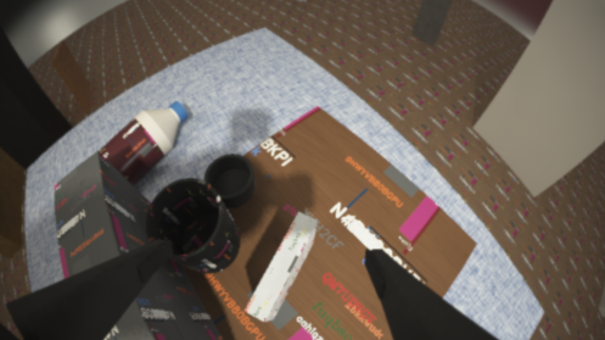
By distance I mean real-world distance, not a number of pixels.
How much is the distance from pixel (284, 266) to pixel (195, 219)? About 13.7 cm
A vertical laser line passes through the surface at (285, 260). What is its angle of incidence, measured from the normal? About 0°
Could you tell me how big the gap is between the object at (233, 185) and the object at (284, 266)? About 6.8 cm
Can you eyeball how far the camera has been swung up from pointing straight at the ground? About 32°
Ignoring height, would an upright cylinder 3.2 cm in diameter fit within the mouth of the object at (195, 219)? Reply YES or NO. YES
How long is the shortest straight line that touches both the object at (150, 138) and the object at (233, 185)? About 7.3 cm
